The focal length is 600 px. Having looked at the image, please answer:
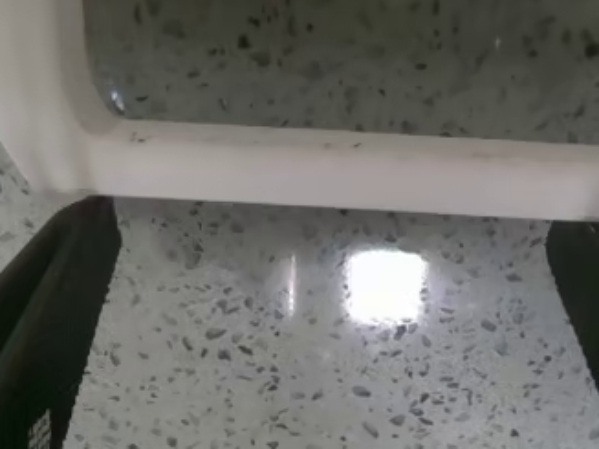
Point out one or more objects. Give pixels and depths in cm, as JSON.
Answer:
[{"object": "white loop handle", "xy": [383, 164], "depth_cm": 10.8}]

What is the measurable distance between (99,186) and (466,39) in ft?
0.277

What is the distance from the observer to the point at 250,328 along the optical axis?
0.157 m

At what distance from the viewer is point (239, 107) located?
0.138m

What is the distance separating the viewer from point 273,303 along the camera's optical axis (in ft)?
0.507

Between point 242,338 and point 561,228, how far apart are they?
0.083 meters

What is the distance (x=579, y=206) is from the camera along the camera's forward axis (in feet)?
0.362

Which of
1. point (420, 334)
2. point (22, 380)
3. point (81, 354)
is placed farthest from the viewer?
point (420, 334)

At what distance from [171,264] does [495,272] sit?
0.270ft

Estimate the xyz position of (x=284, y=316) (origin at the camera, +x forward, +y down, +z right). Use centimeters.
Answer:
(15.6, 2.4, -0.4)

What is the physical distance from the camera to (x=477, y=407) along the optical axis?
0.164m

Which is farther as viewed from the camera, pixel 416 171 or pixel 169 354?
pixel 169 354

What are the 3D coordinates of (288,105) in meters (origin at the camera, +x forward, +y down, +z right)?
(0.138, -0.027, -0.003)

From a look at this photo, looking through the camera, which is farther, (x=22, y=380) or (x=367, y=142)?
(x=367, y=142)

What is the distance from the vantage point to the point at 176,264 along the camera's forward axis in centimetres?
15.1

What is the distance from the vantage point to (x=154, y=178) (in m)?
0.109

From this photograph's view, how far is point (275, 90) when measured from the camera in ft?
0.450

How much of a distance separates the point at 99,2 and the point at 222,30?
0.028m
